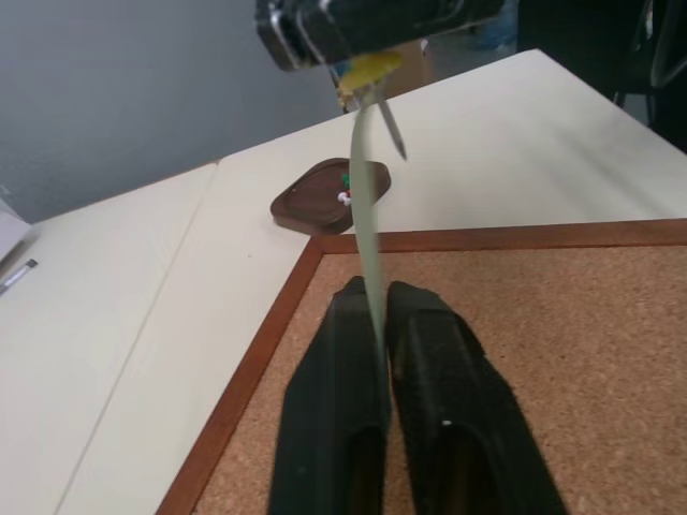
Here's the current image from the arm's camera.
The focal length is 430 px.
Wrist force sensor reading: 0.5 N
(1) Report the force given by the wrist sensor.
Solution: 0.5 N
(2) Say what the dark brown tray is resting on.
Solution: The dark brown tray is resting on the white table, next to the corner of the cork board.
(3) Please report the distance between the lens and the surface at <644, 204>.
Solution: 236 mm
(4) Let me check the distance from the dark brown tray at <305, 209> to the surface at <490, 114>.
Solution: 190 mm
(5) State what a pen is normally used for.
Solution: Writing or drawing
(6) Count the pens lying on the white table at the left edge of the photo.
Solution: One pen
